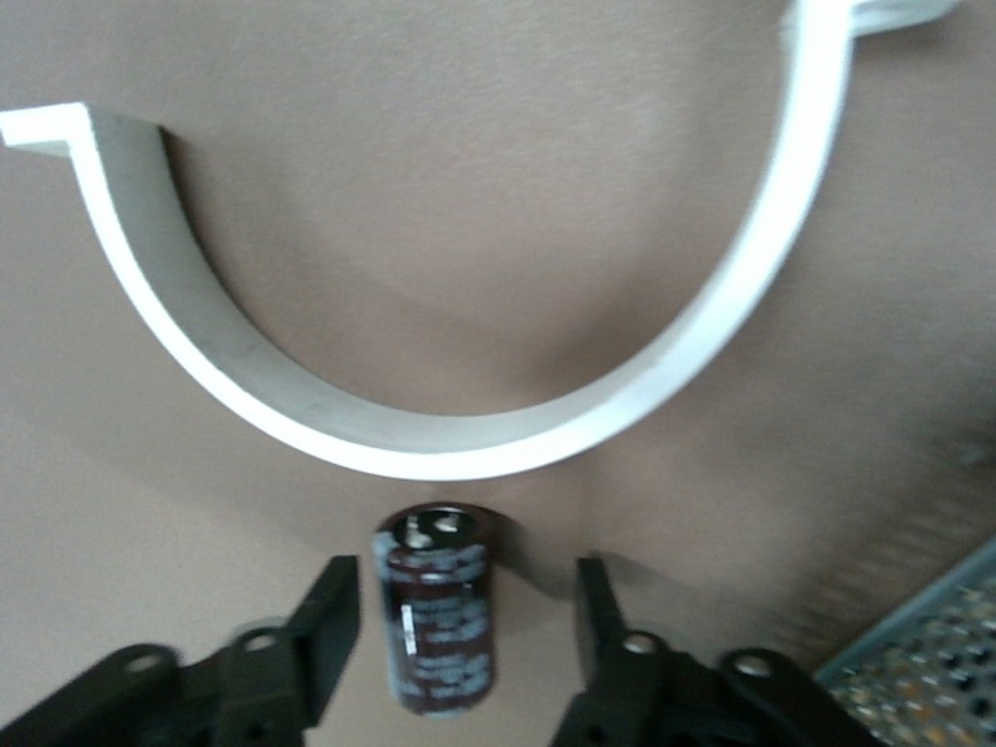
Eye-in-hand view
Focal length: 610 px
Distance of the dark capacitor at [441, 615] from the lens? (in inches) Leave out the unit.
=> 5.7
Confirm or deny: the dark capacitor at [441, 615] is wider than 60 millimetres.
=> no
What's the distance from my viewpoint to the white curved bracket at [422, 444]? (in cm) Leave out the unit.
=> 14.1
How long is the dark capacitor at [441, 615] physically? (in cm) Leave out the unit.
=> 5.3
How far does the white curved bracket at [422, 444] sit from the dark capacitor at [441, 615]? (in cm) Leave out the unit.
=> 4.2
